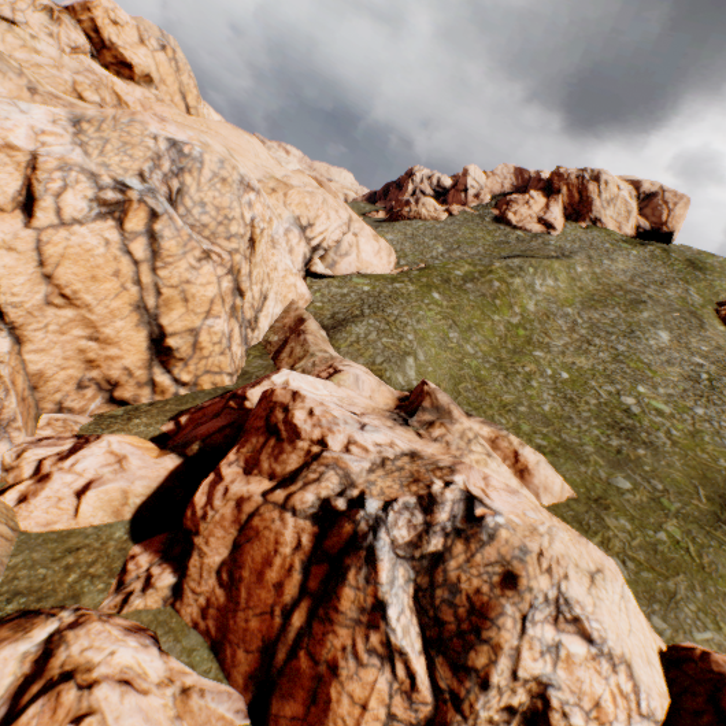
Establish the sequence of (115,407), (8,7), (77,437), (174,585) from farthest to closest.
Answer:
(8,7), (115,407), (77,437), (174,585)

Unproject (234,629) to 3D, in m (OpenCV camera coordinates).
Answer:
(-3.98, 8.36, 14.36)

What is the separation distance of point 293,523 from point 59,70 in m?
34.6

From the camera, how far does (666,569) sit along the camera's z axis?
20851 mm

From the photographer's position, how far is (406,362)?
34241 mm

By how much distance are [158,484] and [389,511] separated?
447 inches

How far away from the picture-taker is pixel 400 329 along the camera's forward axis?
37166mm

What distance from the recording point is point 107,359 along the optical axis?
79.0 feet

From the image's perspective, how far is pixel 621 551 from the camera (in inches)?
855

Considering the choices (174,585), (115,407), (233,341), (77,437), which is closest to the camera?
(174,585)

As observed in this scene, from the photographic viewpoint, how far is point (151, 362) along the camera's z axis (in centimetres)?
2567

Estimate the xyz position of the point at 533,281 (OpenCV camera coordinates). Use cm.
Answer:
(2122, -1016, 5276)

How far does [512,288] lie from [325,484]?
135 ft

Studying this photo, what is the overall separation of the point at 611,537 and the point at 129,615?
72.2ft

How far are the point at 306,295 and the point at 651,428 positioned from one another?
31.0 metres

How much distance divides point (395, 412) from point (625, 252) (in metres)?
65.1

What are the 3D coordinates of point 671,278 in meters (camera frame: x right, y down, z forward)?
(49.06, -13.41, 66.18)

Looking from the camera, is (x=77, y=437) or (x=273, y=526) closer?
(x=273, y=526)

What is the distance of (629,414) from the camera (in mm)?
35528

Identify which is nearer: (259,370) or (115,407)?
(115,407)

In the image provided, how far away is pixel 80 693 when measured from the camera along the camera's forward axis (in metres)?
11.7

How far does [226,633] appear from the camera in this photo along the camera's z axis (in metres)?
14.5

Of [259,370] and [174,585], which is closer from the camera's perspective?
[174,585]
